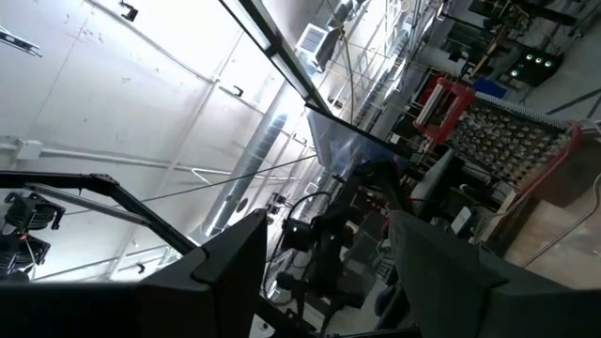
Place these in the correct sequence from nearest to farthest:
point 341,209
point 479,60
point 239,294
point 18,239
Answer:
point 239,294
point 341,209
point 18,239
point 479,60

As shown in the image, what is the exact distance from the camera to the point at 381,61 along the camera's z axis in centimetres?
521.5

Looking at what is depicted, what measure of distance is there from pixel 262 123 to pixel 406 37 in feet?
10.090

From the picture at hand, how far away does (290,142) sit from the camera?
5257mm

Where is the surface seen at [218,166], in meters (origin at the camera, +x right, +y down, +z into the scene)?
(-1.139, -0.050, 4.197)

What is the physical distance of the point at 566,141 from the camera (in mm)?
522

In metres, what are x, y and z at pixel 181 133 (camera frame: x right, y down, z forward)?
(-1.280, -0.389, 3.269)

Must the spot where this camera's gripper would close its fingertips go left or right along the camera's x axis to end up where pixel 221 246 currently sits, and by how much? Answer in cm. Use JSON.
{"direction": "left", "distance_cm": 3.1}

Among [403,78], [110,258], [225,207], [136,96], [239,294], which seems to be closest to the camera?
[239,294]

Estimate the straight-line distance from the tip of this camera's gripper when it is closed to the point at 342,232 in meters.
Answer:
0.603

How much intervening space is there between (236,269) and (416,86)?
5.746 metres

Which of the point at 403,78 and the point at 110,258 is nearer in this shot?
the point at 110,258

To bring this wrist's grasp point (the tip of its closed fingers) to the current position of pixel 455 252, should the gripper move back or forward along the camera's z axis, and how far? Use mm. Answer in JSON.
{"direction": "back", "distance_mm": 37}

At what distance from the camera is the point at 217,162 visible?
413.4cm

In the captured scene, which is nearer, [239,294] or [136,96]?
[239,294]

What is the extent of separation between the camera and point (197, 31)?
2.754m

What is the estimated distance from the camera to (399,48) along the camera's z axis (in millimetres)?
5224

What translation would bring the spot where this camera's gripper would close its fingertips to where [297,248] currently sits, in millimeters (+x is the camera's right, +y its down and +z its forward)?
(-21, 151, 559)

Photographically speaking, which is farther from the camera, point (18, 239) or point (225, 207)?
point (225, 207)

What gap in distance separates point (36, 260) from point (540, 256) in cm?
292.6

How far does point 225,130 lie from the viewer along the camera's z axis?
12.931ft

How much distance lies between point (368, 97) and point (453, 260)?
542.0 cm

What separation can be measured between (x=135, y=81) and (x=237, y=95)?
4.397 ft

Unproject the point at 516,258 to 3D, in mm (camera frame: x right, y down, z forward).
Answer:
(430, 177, 613)

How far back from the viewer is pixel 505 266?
0.066m

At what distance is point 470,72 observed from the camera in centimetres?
483.6

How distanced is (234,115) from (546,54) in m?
4.200
